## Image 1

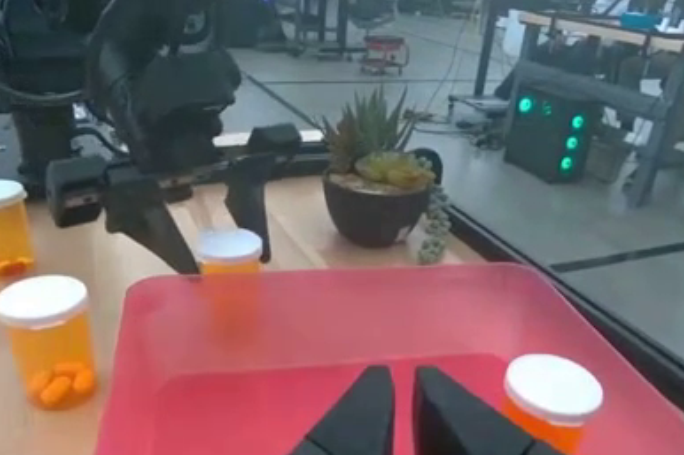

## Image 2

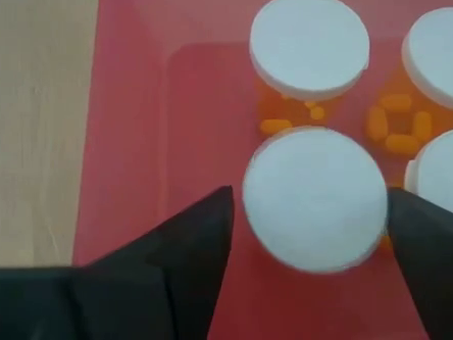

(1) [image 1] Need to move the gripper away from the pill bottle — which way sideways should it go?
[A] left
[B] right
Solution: B
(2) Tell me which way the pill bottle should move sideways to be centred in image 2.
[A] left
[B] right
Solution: A
